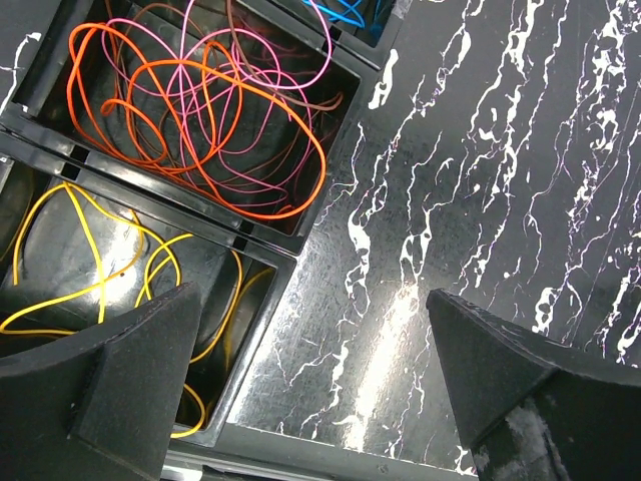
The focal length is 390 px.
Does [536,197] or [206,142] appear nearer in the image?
[206,142]

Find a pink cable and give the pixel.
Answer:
(234,40)

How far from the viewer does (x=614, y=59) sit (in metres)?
0.386

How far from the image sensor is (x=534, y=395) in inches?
2.76

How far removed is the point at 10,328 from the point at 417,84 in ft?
1.136

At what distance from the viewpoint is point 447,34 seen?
328 millimetres

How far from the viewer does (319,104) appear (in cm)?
27.2

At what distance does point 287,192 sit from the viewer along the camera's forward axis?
28.6 centimetres

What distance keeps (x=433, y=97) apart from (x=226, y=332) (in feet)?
0.833

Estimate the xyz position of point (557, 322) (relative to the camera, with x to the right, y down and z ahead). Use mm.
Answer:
(242, 80, 397)

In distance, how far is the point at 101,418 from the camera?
78mm

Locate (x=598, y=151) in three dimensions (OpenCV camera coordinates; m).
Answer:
(0.281, -0.094, 0.392)

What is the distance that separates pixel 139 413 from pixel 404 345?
28.0 cm

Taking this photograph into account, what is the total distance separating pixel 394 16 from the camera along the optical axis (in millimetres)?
230

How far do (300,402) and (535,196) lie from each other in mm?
289

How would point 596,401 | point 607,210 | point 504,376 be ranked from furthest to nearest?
point 607,210
point 504,376
point 596,401

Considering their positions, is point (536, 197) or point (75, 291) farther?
point (536, 197)

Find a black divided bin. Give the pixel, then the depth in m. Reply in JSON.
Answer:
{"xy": [301, 235], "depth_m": 0.225}

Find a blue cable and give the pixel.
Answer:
[346,13]

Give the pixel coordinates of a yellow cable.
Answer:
(95,286)

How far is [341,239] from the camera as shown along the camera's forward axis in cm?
31.8

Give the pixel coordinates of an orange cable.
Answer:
(321,151)
